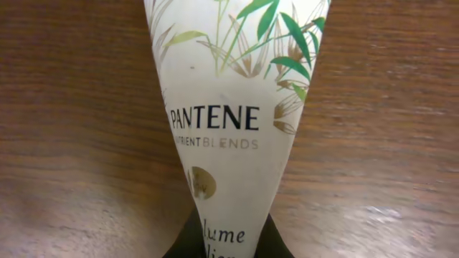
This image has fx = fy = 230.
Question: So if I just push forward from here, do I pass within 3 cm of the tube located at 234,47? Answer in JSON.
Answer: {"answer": false}

